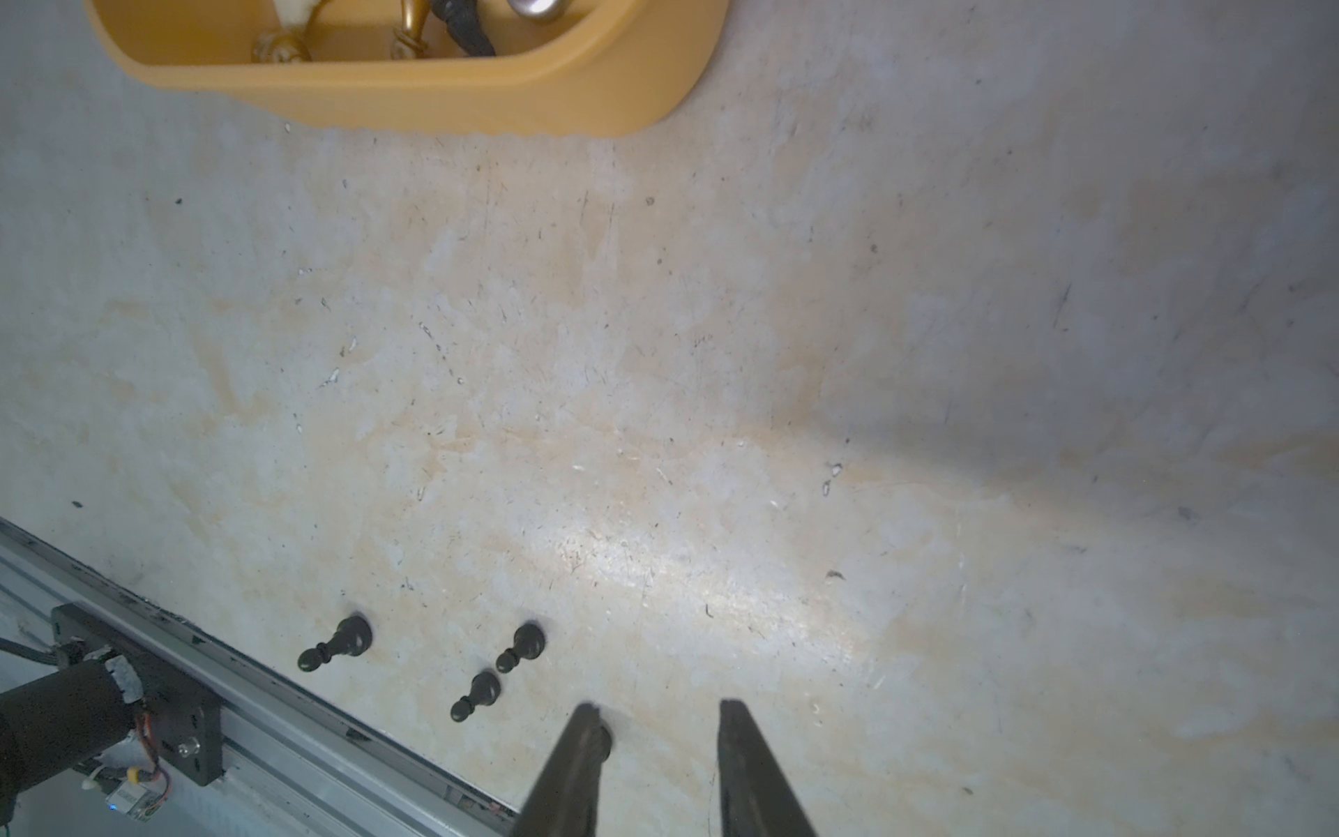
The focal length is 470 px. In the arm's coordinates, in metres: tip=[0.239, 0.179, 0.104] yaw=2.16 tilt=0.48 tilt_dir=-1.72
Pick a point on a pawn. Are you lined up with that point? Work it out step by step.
Pawn: at (527, 643)
Where the gripper would land: (752, 542)
Gap right in the picture ≈ -0.101 m
Gap up in the picture ≈ -0.056 m
Picture right, in the arm's axes = (cos(yaw), sin(yaw)) = (cos(2.16), sin(2.16)) = (-0.556, 0.831)
Picture up, in the arm's axes = (-sin(yaw), cos(yaw)) = (-0.831, -0.556)
Move = gap right · picture right + gap up · picture up = -0.101 · (-0.556, 0.831) + (-0.056) · (-0.831, -0.556) = (0.103, -0.053) m
Target = tip + move = (0.239, 0.179) + (0.103, -0.053) = (0.342, 0.126) m
Distance to move = √(0.103² + (-0.053)²) = 0.116 m
Lined up (within 0.02 m)? 0.116 ≥ 0.02, so no
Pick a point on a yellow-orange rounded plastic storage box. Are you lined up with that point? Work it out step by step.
Yellow-orange rounded plastic storage box: at (593, 74)
Where the gripper would land: (752, 542)
Gap right in the picture ≈ -0.033 m
Gap up in the picture ≈ 0.132 m
Picture right, in the arm's axes = (cos(yaw), sin(yaw)) = (cos(2.16), sin(2.16)) = (-0.556, 0.831)
Picture up, in the arm's axes = (-sin(yaw), cos(yaw)) = (-0.831, -0.556)
Move = gap right · picture right + gap up · picture up = -0.033 · (-0.556, 0.831) + 0.132 · (-0.831, -0.556) = (-0.091, -0.101) m
Target = tip + move = (0.239, 0.179) + (-0.091, -0.101) = (0.148, 0.078) m
Distance to move = √((-0.091)² + (-0.101)²) = 0.136 m
Lined up (within 0.02 m)? 0.136 ≥ 0.02, so no
